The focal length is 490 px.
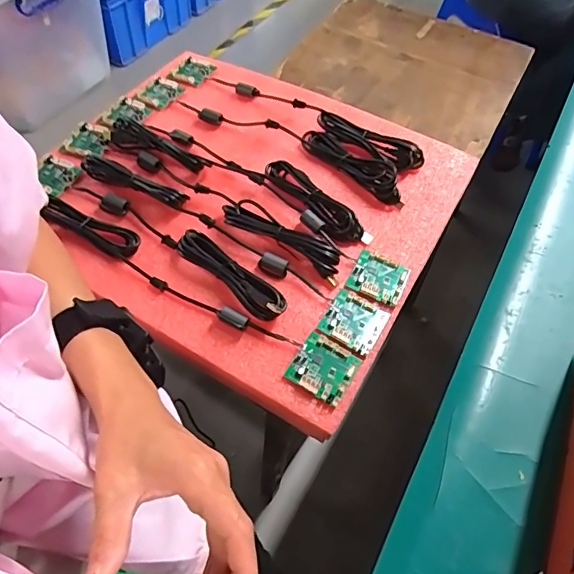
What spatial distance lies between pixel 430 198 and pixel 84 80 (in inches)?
53.31

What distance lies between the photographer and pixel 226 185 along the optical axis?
0.63 metres

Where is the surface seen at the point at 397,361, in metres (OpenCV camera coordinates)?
(0.250, 0.169, 1.113)

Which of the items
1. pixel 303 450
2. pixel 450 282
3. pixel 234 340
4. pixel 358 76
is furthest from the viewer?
pixel 450 282

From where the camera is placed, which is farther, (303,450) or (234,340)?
(303,450)

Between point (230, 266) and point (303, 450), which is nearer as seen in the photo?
point (230, 266)

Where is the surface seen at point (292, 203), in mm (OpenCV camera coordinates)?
(7, -102, 600)

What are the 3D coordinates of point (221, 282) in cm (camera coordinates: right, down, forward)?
(-7.1, -0.5, 53.5)

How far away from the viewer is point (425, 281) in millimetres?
1274

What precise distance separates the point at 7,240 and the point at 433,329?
3.300 feet

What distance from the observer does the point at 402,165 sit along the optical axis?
2.132 ft

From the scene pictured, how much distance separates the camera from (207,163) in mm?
617

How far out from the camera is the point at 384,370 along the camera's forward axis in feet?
3.65

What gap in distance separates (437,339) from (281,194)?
0.67 metres

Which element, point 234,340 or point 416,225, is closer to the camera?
point 234,340

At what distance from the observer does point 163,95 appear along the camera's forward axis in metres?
0.72

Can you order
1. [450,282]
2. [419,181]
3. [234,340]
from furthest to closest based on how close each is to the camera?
[450,282], [419,181], [234,340]

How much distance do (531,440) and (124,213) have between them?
0.49 metres

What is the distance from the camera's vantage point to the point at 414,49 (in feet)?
3.28

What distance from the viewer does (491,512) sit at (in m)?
0.23

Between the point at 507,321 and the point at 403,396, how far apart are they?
81.7 cm

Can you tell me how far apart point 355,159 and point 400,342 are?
605 mm

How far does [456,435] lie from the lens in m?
0.25
